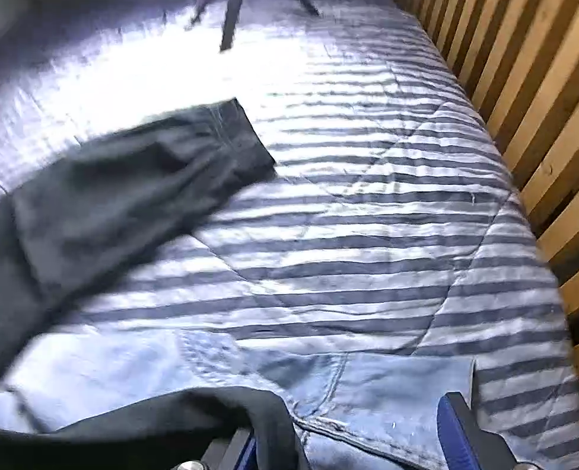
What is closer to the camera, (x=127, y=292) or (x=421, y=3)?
(x=127, y=292)

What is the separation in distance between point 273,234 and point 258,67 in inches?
9.96

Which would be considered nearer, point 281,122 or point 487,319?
point 487,319

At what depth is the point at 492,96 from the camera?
328 mm

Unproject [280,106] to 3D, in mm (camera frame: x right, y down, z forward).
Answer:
(-13, -134, 365)

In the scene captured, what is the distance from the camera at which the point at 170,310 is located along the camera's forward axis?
246 millimetres

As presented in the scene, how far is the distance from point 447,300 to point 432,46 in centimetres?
41.5

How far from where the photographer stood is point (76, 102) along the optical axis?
422 millimetres

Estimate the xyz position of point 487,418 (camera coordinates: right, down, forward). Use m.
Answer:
(0.127, 0.117, 0.190)

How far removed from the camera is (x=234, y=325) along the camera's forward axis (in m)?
0.237

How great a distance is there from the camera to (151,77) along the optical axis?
42.7 cm

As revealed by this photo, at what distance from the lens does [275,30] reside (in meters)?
0.486

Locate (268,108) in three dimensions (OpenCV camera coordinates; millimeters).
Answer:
(-25, -131, 364)

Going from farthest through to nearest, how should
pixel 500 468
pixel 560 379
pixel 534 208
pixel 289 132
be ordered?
1. pixel 289 132
2. pixel 534 208
3. pixel 560 379
4. pixel 500 468

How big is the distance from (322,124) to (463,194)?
0.149m

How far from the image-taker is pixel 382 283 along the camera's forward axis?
0.818 feet

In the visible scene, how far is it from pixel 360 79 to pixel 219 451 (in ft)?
1.340

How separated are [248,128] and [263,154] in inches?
1.65

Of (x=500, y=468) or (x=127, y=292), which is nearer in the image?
(x=500, y=468)

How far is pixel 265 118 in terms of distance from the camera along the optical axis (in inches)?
13.98

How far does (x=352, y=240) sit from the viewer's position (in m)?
0.270

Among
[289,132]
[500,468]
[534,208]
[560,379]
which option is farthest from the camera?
[289,132]

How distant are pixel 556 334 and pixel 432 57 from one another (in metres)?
0.398
